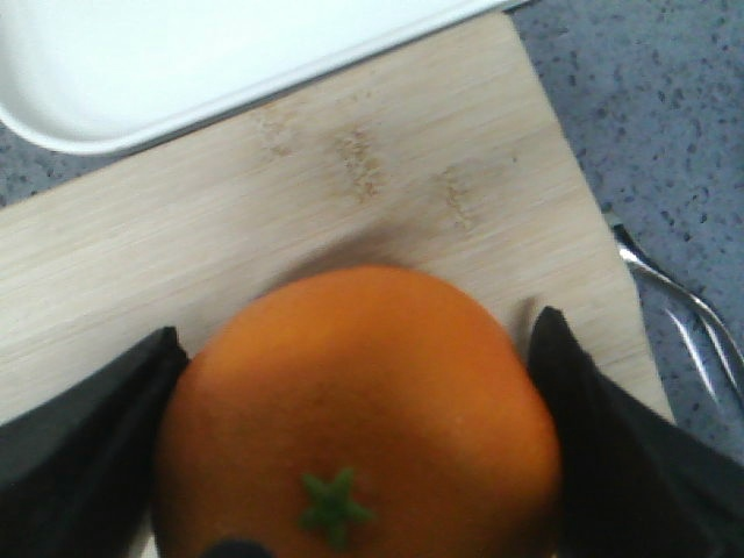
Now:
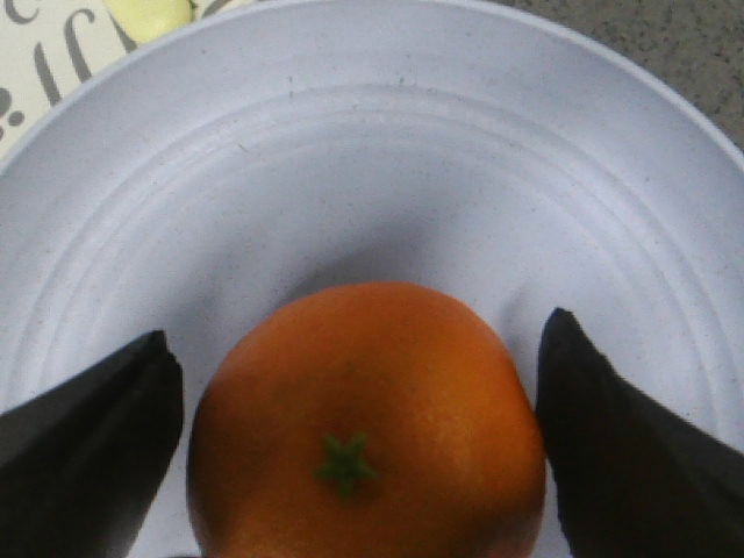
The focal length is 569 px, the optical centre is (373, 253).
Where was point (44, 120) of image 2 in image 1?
out of view
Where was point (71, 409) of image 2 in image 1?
on the gripper
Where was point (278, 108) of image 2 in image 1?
out of view
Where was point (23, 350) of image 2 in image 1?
out of view
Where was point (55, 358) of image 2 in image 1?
out of view
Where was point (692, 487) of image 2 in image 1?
on the gripper
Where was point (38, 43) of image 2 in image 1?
out of view
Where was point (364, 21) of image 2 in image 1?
out of view
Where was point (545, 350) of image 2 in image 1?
on the gripper
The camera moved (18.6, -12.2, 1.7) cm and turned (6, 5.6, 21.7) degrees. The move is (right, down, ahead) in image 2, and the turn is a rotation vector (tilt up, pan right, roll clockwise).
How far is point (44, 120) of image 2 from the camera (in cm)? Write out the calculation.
Match in image 1: out of view, so can't triangulate
Depth by eye ≈ 14.3 cm
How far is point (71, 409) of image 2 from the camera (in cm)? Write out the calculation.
Match in image 1: it moves with the camera, so can't triangulate
Depth by eye ≈ 7.6 cm
